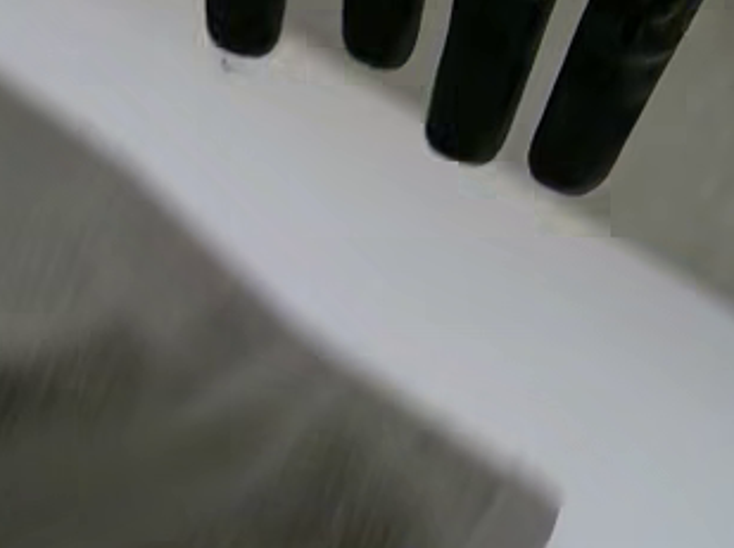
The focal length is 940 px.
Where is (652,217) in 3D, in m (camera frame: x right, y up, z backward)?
(0.186, 0.036, -0.660)

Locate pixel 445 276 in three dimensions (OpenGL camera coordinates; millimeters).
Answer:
(37, -2, -474)

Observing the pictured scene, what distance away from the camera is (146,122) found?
0.45 m

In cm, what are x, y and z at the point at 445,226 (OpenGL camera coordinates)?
(4.1, 2.5, -52.7)

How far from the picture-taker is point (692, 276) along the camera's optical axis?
0.66 metres

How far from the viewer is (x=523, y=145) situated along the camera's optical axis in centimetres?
66.0

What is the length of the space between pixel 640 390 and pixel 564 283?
8.9 cm

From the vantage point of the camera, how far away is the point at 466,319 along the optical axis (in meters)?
0.45

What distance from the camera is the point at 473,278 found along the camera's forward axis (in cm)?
48.7

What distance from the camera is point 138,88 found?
482mm

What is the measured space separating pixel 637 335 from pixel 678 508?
0.15 metres

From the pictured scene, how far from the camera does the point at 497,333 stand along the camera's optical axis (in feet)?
1.47

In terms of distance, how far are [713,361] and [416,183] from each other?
0.19m

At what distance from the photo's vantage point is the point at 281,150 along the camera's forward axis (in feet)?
1.65

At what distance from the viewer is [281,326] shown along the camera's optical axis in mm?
360

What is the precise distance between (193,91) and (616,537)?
0.32 metres
